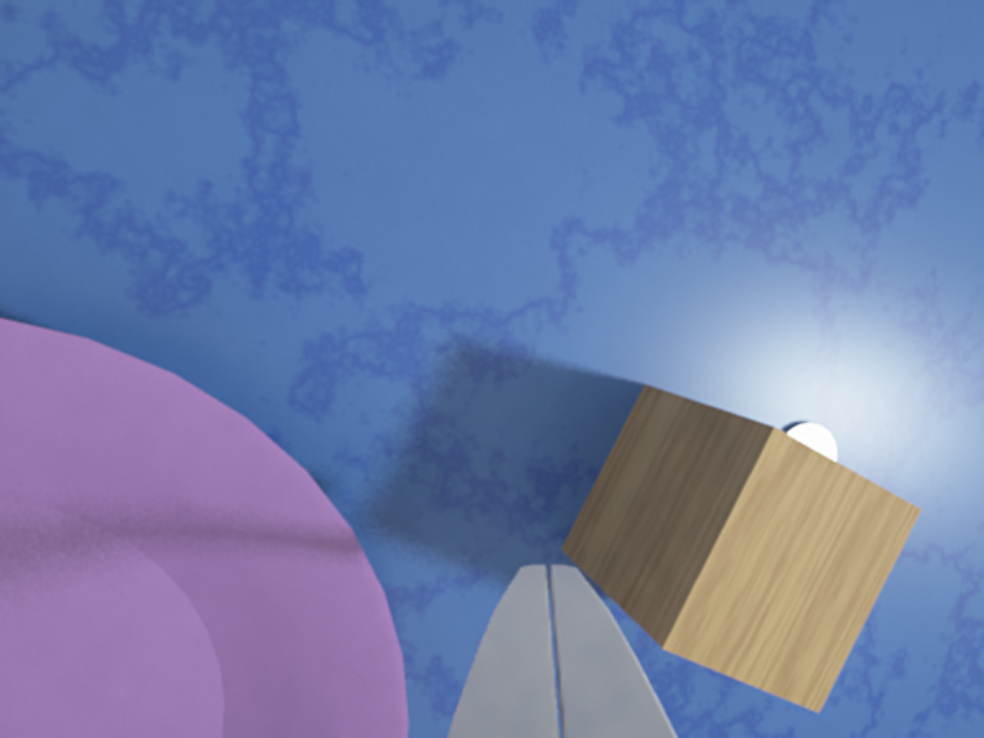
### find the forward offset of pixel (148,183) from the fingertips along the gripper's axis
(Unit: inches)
1.7 in.

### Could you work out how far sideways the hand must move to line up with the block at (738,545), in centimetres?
Right: 4.0 cm.

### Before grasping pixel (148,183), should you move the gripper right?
No.

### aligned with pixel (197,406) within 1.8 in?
No.

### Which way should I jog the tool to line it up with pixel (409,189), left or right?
Left.

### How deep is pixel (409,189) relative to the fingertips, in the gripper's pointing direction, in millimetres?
60 mm.

